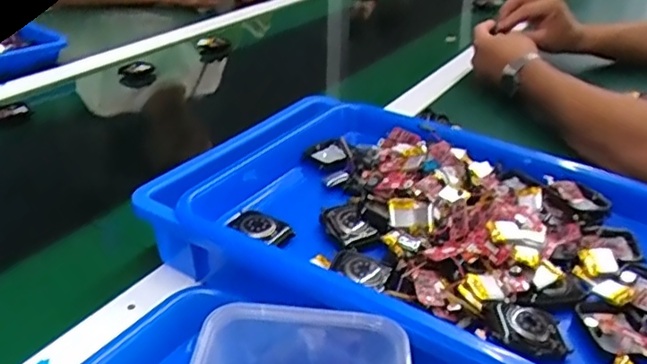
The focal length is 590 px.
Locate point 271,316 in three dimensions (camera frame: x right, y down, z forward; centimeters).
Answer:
(-2.9, 7.5, 33.1)

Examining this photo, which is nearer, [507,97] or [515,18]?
[507,97]

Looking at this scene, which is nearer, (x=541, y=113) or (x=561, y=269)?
(x=561, y=269)

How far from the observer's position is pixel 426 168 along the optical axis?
444mm

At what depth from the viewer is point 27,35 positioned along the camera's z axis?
832mm

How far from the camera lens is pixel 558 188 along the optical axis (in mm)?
457

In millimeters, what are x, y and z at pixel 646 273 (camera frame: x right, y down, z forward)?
(213, 60, 390)

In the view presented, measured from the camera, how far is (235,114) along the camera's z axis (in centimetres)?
161.6

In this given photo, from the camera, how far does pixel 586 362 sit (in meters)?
0.337

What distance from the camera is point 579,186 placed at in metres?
0.454

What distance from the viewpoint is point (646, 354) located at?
1.050 ft

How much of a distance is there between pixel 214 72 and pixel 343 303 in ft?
3.915

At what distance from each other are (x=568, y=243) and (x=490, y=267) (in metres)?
0.073

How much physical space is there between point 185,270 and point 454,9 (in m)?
1.879

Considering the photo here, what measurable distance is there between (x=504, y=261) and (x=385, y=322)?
0.096 m

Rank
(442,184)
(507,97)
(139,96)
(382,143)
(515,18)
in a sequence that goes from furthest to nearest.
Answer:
(139,96), (515,18), (507,97), (382,143), (442,184)

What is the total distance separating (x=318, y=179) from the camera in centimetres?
49.2

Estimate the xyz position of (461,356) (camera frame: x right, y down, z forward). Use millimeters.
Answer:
(74, 93, 314)

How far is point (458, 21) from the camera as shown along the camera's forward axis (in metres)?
2.120

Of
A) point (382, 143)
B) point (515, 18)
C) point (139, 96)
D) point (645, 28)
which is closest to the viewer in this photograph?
point (382, 143)

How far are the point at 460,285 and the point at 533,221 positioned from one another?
0.084 meters

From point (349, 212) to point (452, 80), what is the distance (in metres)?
0.451

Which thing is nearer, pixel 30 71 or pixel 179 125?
pixel 30 71
